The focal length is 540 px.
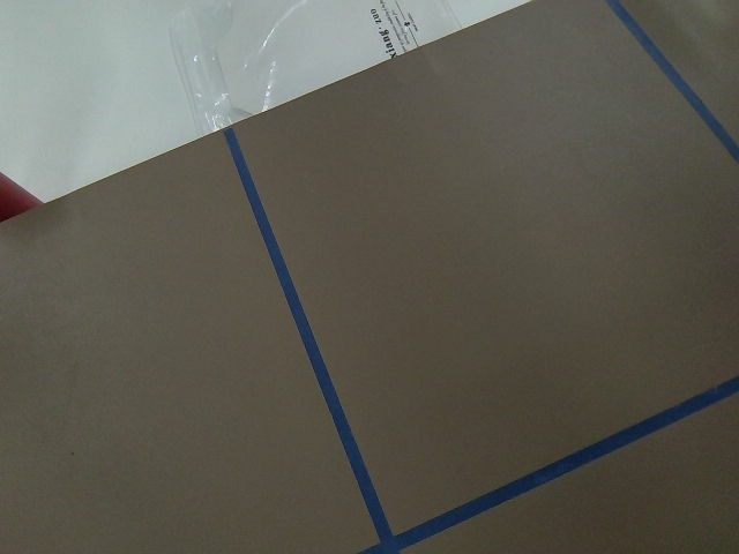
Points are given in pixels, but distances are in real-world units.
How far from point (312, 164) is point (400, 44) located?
0.263 m

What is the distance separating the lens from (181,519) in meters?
0.405

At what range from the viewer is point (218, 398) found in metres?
0.435

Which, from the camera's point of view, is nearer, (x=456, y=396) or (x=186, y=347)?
(x=456, y=396)

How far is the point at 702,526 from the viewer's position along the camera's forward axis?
14.50 inches

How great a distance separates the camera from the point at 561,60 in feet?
1.690

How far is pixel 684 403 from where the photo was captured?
1.304 feet

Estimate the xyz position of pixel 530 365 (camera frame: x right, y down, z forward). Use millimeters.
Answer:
(125, 66, 419)

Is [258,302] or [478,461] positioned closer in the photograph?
[478,461]

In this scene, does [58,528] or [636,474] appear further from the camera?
[58,528]

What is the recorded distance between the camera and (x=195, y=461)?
0.419 metres

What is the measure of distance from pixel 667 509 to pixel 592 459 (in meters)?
0.057

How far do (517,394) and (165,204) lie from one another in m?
0.355

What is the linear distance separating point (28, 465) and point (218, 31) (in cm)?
55.3

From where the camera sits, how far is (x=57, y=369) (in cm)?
45.7

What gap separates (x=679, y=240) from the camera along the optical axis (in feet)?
1.447

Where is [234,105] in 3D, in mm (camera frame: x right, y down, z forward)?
(-165, -214, 657)

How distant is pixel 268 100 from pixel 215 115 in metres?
0.068

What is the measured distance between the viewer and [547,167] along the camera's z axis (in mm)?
476

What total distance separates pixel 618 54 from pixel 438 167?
0.209m

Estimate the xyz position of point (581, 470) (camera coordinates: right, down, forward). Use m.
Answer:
(0.153, 0.138, 0.389)
